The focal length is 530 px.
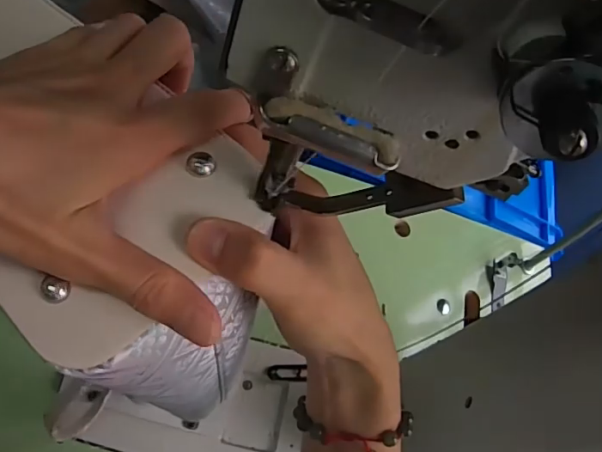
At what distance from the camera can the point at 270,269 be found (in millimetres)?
196

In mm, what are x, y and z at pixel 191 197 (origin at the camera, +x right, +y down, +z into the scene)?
(-43, -11, 207)

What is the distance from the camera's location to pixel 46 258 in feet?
0.53

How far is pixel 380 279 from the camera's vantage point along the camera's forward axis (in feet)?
2.60

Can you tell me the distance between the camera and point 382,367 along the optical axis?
25.4cm

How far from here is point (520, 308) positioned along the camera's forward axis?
1.810 feet

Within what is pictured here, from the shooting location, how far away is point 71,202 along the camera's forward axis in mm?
168

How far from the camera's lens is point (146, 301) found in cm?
17.3

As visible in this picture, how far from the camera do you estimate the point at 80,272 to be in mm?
167

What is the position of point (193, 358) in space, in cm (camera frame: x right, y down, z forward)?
(-5.0, 6.3, 24.1)

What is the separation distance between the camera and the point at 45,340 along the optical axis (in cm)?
17.7

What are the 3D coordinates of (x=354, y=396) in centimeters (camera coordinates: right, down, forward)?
(3.0, 8.5, 26.1)
